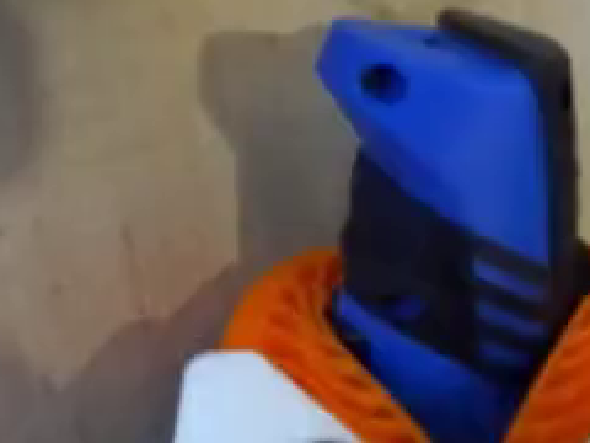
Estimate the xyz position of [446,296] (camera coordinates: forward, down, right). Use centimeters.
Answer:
(16.0, 1.4, 2.7)

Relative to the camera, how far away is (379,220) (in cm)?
16.4

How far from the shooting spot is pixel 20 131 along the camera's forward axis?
0.148 meters

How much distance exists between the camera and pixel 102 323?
162 mm

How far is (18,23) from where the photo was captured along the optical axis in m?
0.145

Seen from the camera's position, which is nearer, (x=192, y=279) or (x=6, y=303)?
(x=6, y=303)

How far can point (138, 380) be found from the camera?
168mm

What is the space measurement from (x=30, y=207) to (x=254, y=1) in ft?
0.179

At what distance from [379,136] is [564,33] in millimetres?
94

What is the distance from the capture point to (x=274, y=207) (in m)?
0.181

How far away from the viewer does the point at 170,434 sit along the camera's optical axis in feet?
0.574

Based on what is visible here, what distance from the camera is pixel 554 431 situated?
0.431 feet

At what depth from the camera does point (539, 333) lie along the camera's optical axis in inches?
6.11

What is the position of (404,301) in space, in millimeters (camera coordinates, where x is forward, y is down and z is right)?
(162, 14, 20)

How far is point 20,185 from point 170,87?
30 mm

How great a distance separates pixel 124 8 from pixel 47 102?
0.020 meters

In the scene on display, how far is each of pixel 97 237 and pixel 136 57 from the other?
0.031 meters

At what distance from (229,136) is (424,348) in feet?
0.174

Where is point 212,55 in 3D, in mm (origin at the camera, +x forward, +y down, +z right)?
(166, -29, -14)
